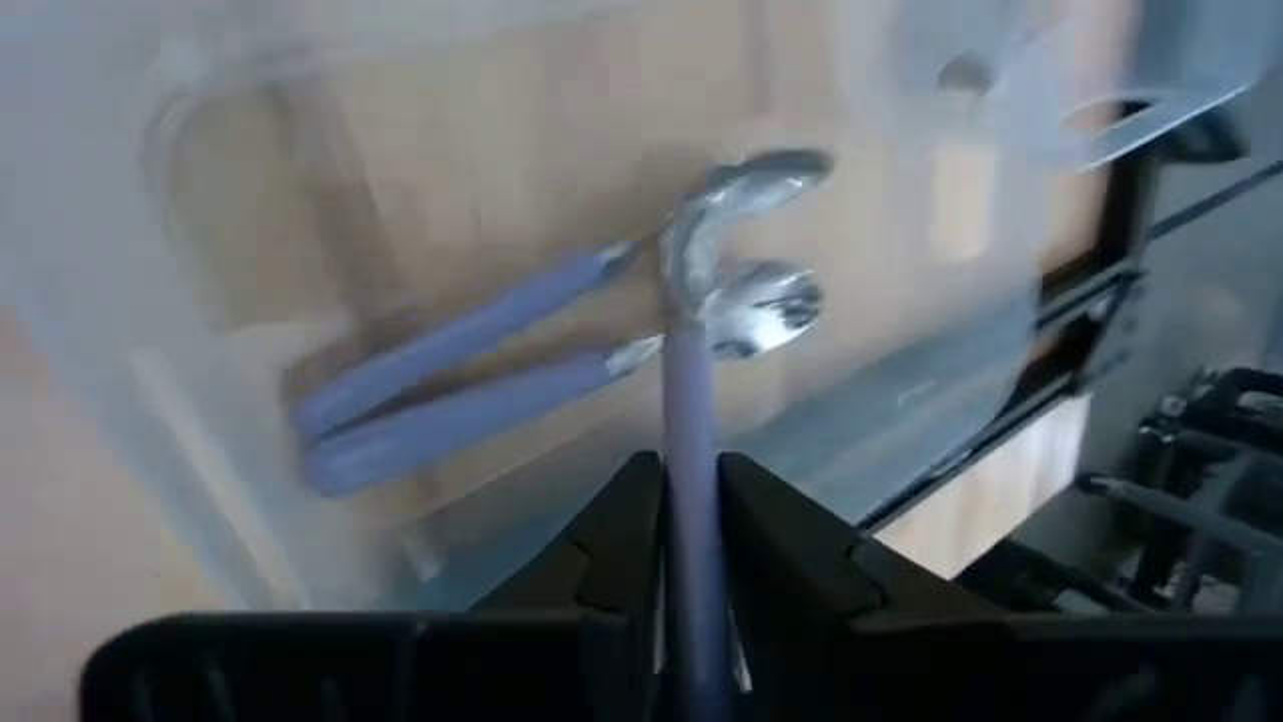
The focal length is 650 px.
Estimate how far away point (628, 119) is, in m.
0.187
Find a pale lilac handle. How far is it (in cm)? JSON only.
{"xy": [688, 512], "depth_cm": 9.2}
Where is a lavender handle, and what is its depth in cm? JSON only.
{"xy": [407, 440], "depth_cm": 16.6}
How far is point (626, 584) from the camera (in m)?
0.063
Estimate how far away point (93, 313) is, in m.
0.134
